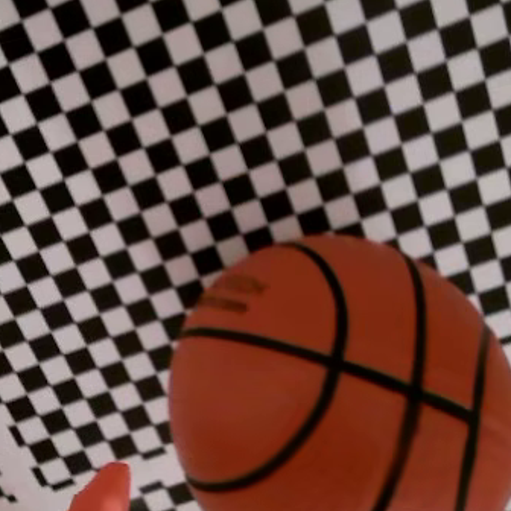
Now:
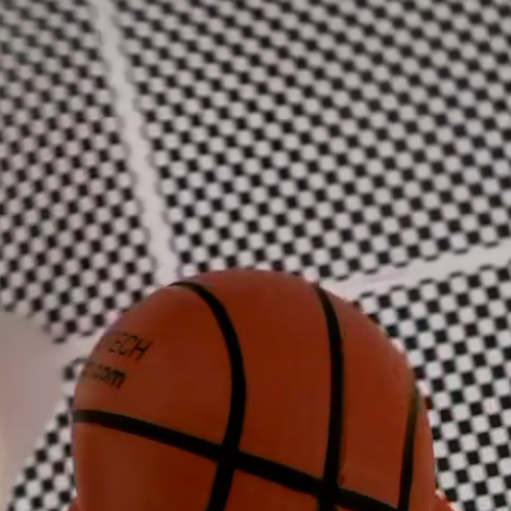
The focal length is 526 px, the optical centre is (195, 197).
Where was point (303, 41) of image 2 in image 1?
[195, 31]
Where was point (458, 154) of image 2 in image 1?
out of view
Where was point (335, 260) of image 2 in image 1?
hidden
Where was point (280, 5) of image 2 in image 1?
out of view
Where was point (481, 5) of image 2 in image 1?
out of view
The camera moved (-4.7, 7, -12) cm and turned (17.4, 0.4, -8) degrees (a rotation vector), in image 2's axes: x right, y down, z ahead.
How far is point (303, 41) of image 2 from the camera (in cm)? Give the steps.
Same point in image 1: (195, 31)
Lens distortion: small
Corrected for the turn = (195, 31) rotated by (-17.4, -0.4, 8) degrees = (203, 197)
Shift in y = 197 - 41 = 156 px
Pixels from centre = 197 - 197 = 0 px
Depth = (focal length × move down - pixels from centre × move ahead) / shift = (526 × 7 - 0 × (-12)) / 156 = (3682 - 0) / 156 = 3682 / 156 = 23.6 cm
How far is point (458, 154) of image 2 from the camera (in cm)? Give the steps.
Same point in image 1: out of view, so can't triangulate
Depth by eye ≈ 23.4 cm
